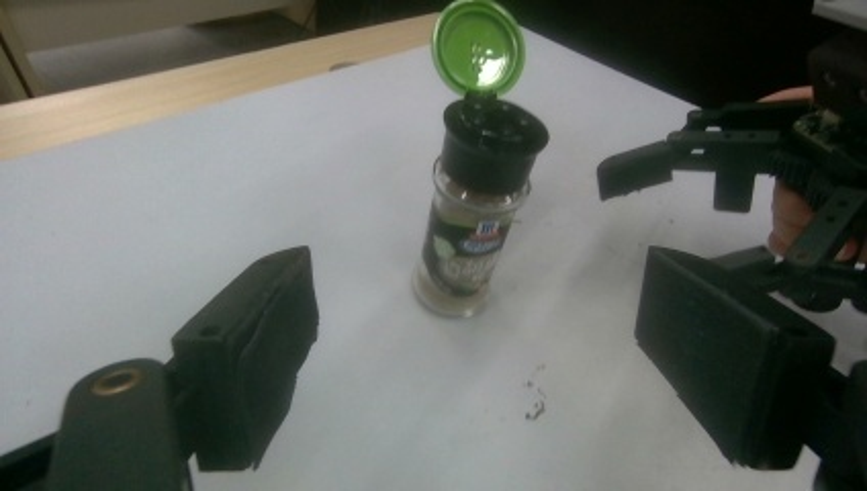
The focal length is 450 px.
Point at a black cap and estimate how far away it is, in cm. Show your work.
Pixel: (495, 144)
Endpoints: (446, 124), (530, 166)
Span in pixels = √((530 - 446)² + (166 - 124)²) = 94 px
Physical span ≈ 3.5 cm
Depth = focal length × physical span / span in pixels = 450 × 3.5 / 94 = 16.8 cm
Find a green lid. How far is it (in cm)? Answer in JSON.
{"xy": [477, 46], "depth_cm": 18.7}
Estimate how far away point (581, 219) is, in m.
0.31
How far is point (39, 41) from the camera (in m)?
1.13
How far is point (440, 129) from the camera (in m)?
0.36
